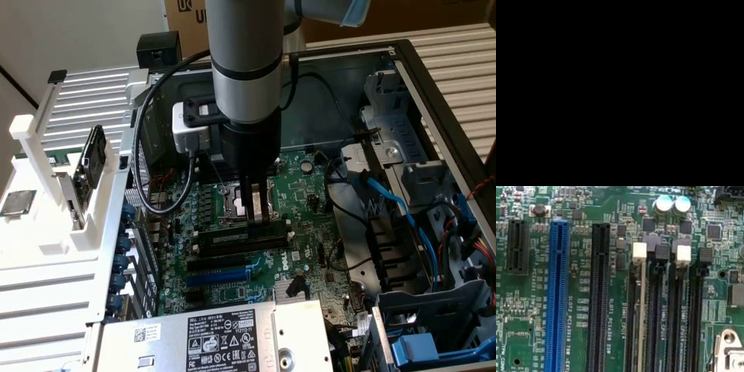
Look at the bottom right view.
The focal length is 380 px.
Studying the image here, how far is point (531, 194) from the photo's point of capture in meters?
0.195

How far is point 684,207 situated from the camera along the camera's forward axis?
191 millimetres

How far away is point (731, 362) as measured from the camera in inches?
7.53

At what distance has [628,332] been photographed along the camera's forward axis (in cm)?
19.2

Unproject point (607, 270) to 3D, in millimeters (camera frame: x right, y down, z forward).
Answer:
(-6, -4, 191)

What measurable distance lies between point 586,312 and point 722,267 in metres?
0.074

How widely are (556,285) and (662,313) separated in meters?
0.055

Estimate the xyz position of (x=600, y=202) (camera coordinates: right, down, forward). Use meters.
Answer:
(-0.010, -0.039, 0.197)

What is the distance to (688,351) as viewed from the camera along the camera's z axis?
191 mm

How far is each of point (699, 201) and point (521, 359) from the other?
0.401ft

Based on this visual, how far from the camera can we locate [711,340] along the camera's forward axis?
0.194 metres

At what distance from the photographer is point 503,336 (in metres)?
0.188

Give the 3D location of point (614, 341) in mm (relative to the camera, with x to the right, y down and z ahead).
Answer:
(-3, 32, 192)

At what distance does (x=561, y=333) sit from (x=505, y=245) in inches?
2.08

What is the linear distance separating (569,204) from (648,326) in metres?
0.074

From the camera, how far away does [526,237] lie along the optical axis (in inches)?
7.42

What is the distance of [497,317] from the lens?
7.42 inches

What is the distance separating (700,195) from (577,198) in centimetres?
6.3
